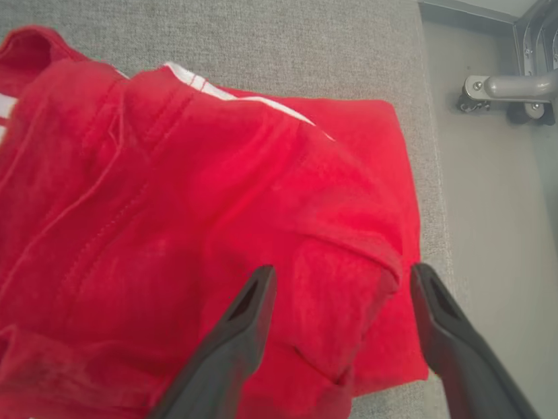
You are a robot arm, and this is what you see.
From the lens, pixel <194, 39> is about 17.6 centimetres away.
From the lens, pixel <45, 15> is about 17.4 centimetres away.
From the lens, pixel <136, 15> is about 17.6 centimetres away.
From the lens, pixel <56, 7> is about 17.5 centimetres away.
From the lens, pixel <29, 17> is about 17.2 centimetres away.
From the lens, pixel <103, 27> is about 17.3 centimetres away.
